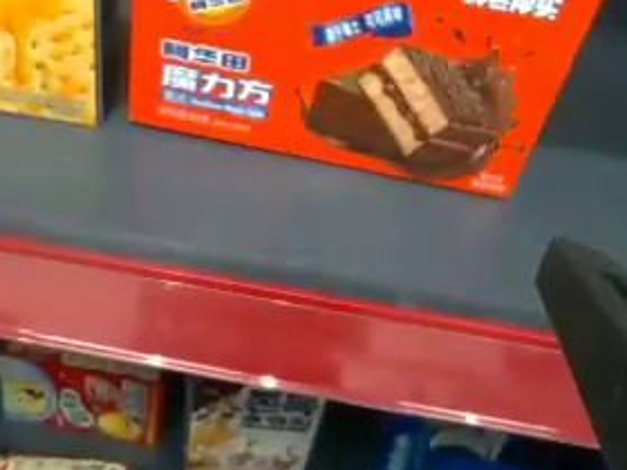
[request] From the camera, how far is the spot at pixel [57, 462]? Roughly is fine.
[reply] 53 cm
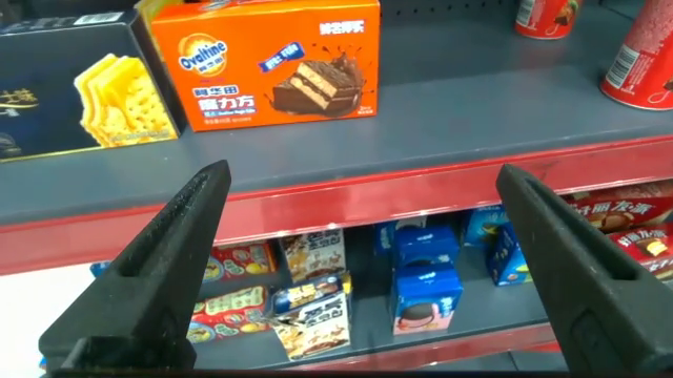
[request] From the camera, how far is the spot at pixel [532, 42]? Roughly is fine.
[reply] 44 cm
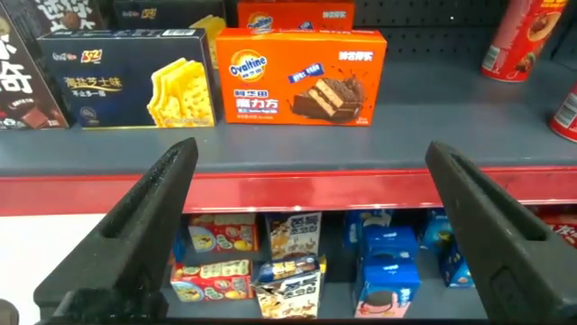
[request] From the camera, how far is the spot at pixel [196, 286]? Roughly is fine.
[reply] 56 cm
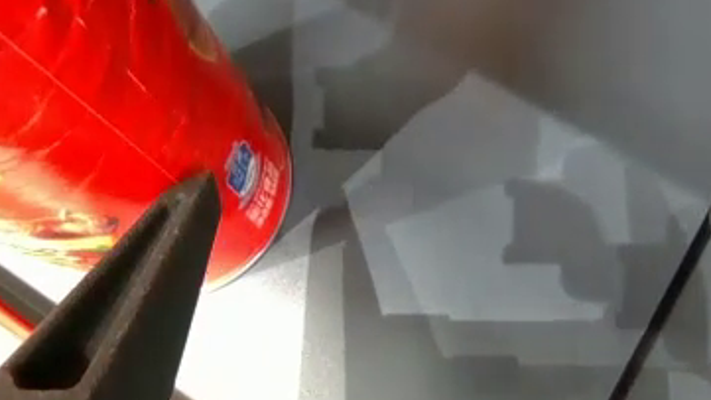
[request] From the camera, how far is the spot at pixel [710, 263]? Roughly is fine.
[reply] 19 cm
